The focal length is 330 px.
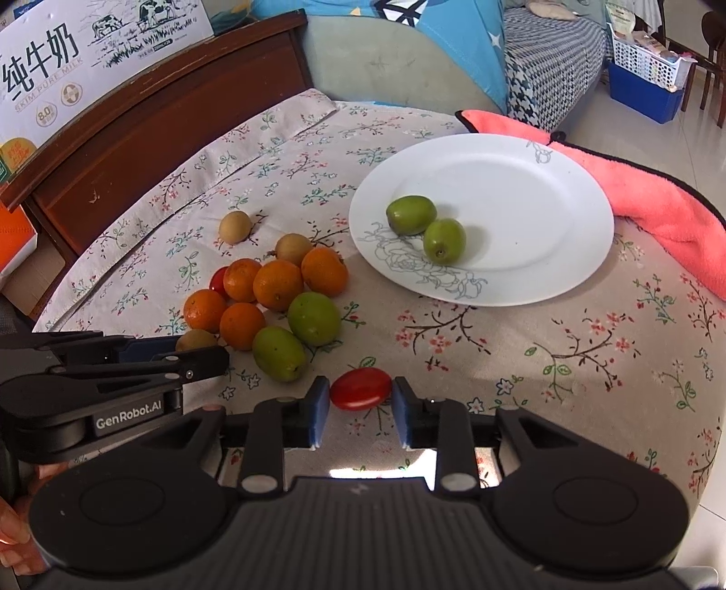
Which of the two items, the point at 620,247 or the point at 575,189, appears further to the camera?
the point at 575,189

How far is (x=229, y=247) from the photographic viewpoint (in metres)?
0.285

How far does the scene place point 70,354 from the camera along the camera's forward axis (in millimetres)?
143

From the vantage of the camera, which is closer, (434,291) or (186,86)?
(434,291)

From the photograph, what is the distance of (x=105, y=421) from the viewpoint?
8.9cm

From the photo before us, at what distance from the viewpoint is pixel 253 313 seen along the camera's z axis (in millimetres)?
202

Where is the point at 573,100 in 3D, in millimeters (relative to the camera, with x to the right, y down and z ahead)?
(610, -581, 677)

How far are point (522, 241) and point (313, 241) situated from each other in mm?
156

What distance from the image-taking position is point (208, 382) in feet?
0.662

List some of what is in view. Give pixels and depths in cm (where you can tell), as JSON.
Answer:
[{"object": "white plate", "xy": [522, 182], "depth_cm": 24.4}, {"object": "milk carton", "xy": [68, 59]}, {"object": "dark wooden board", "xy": [150, 123], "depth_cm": 31.4}, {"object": "pink towel", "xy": [658, 200]}, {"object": "red cherry tomato", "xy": [362, 391], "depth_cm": 13.9}]

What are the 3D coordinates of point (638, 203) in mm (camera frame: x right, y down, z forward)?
(213, -78, 182)

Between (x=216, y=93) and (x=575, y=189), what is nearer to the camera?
(x=575, y=189)

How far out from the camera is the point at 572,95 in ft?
2.128

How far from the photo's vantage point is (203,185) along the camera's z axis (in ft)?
1.229

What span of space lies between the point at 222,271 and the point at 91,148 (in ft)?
0.857

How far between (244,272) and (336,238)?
2.95 inches

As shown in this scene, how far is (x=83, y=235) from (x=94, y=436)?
0.357 metres

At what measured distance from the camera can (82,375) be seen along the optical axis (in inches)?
4.20
